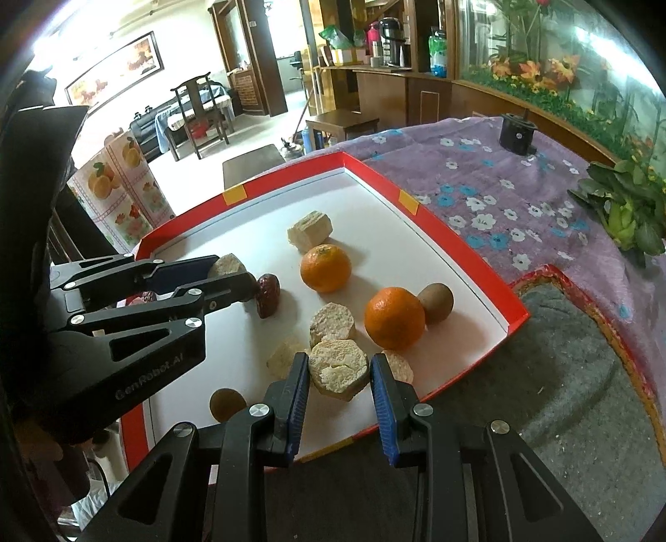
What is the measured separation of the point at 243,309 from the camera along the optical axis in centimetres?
18.0

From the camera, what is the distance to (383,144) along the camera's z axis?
313 mm

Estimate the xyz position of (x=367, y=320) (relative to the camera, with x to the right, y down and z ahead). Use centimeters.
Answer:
(1.7, 1.3, 13.9)

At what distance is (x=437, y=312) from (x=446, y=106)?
1.44 metres

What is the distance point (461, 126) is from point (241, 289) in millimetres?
460

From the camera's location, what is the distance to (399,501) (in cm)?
10.0

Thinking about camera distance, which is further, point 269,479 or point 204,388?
point 204,388

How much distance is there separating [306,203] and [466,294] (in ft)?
0.58

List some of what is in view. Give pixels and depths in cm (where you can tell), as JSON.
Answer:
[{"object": "date", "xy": [267, 294], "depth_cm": 16.7}, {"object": "tray", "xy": [437, 221], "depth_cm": 17.7}, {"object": "grey mat", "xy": [561, 396]}]

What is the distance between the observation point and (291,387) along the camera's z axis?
0.287 ft

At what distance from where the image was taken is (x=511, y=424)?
11.4cm

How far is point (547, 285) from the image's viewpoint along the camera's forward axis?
159 mm

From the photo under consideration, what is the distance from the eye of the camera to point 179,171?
2229mm

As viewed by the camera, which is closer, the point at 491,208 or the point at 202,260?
the point at 202,260

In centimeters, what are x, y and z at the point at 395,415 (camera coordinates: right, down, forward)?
(1.8, 3.7, 7.2)

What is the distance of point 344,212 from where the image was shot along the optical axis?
233 millimetres

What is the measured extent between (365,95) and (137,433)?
1.78 meters

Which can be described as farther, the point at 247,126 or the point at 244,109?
the point at 244,109
